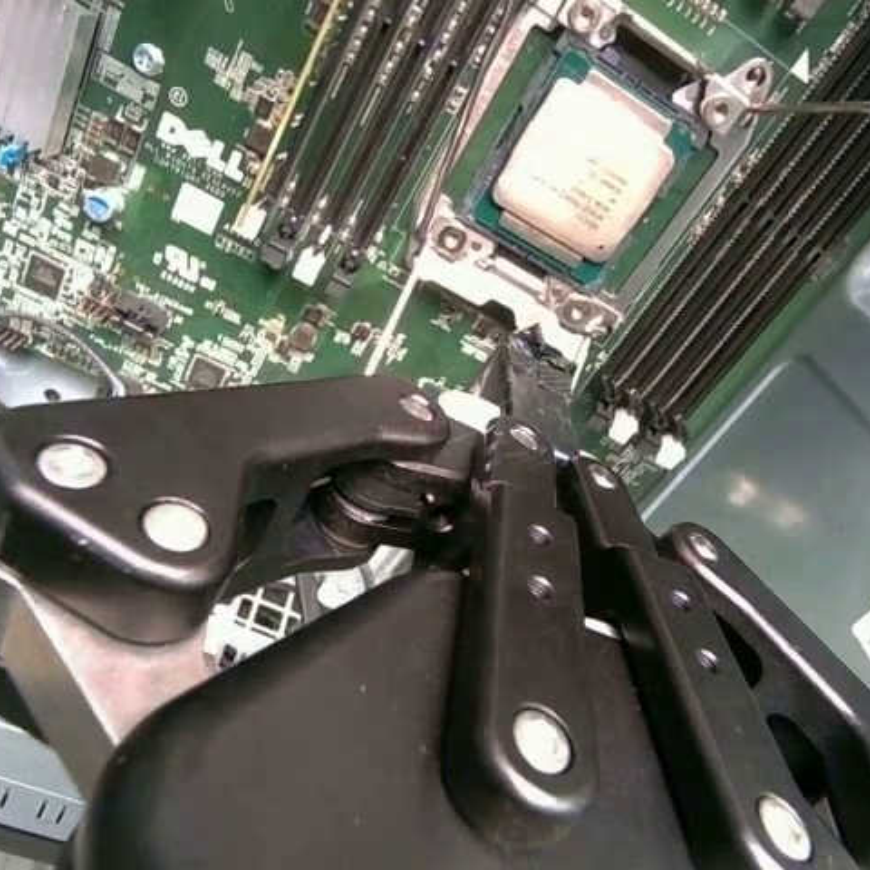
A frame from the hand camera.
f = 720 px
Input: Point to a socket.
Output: (x=454, y=241)
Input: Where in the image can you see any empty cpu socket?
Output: Not found
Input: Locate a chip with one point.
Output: (x=588, y=164)
